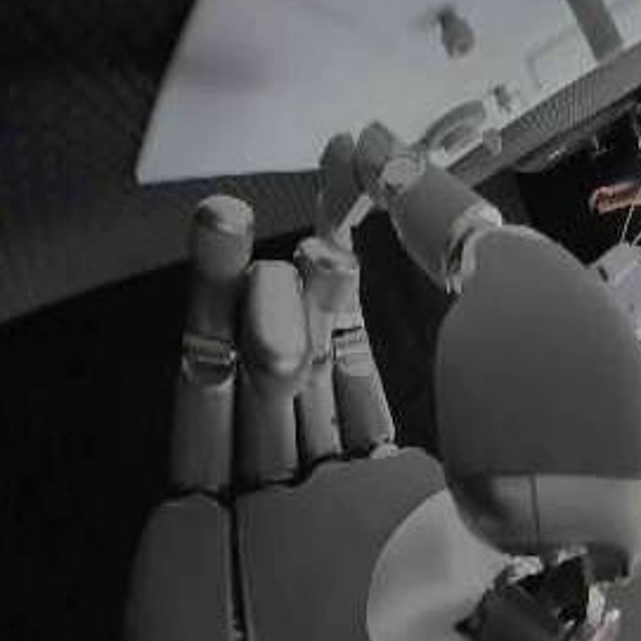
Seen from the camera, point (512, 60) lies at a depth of 6.4 inches.
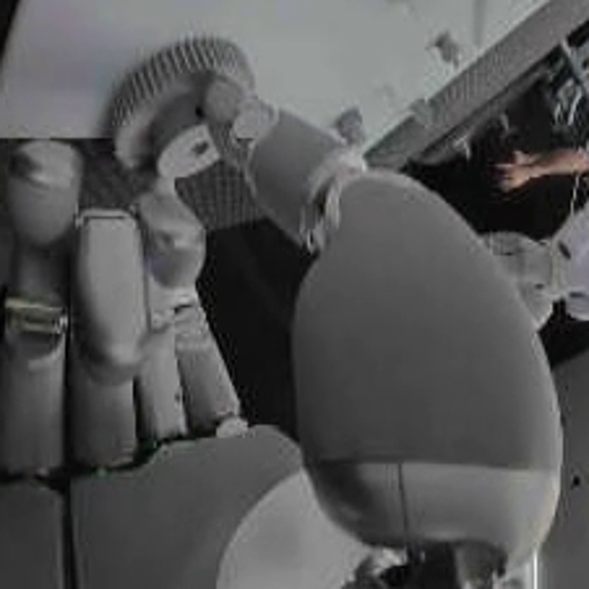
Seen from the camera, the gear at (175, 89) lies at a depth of 4.2 inches.
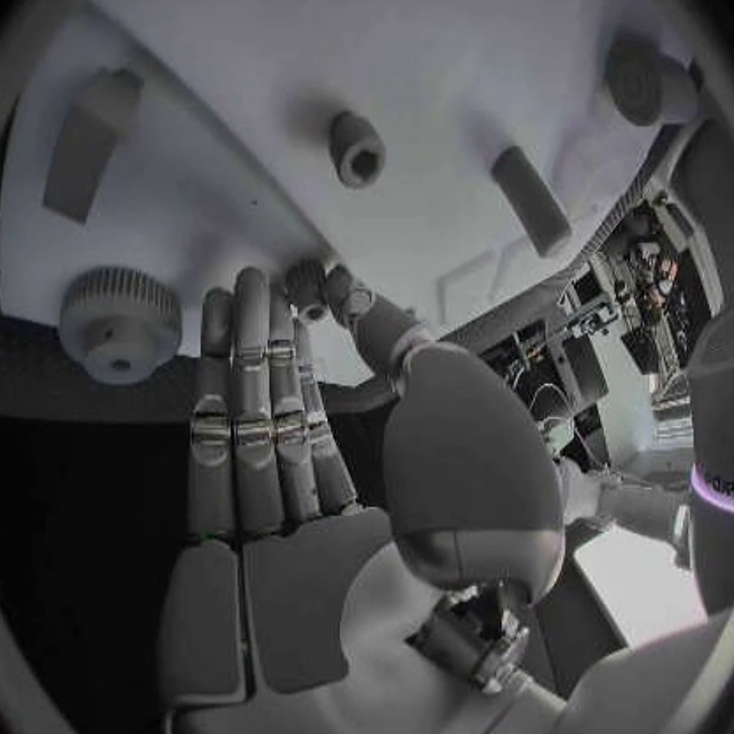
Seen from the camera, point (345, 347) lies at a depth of 8.9 inches.
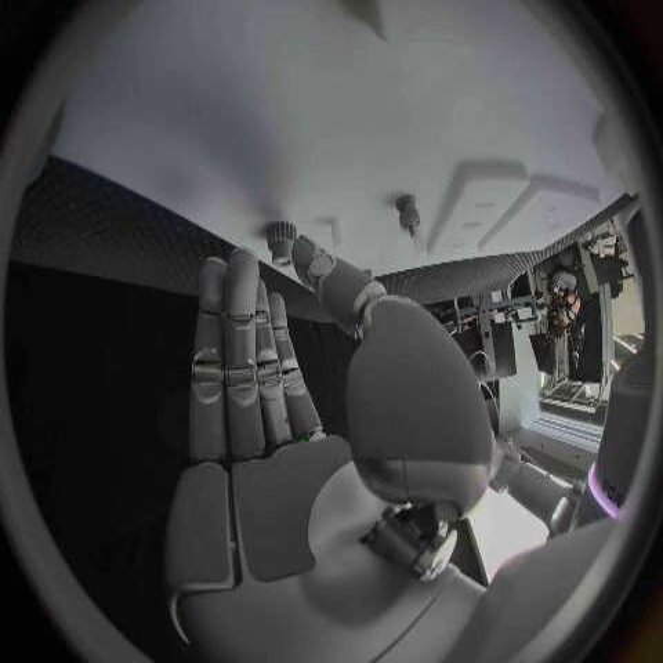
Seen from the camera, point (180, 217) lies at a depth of 3.6 inches.
